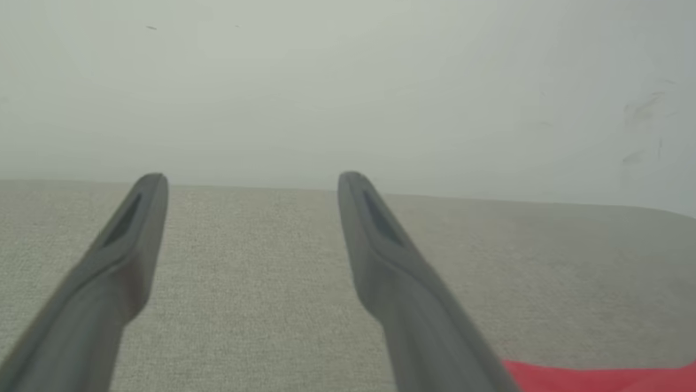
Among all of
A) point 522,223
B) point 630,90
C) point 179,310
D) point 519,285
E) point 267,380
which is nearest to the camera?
point 267,380

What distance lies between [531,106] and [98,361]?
812 millimetres

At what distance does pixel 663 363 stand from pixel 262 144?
0.516 metres

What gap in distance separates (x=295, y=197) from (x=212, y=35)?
26.7 centimetres

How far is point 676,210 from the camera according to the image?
3.244 feet

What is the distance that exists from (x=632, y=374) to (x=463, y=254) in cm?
15.8

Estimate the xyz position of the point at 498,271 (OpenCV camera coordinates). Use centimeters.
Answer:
(13.9, 6.9, 44.5)

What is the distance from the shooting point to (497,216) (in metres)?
0.562

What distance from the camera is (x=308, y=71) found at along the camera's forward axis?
639 mm

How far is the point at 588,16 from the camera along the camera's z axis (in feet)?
2.391

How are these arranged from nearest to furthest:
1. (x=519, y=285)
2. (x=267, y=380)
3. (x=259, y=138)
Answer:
(x=267, y=380), (x=519, y=285), (x=259, y=138)

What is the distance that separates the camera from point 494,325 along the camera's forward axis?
371 millimetres

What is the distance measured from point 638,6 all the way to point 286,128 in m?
0.599

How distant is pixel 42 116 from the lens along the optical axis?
0.558 meters

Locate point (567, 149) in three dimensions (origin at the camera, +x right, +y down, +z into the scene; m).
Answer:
(0.386, -0.086, 0.842)

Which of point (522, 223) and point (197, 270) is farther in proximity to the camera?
point (522, 223)

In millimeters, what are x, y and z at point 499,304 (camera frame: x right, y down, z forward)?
(123, 88, 395)

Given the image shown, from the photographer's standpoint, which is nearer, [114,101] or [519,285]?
[519,285]

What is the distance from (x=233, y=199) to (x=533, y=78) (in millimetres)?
545

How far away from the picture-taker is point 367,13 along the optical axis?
2.050ft

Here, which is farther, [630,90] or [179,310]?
[630,90]

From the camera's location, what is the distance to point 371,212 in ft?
0.304

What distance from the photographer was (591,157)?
34.06 inches
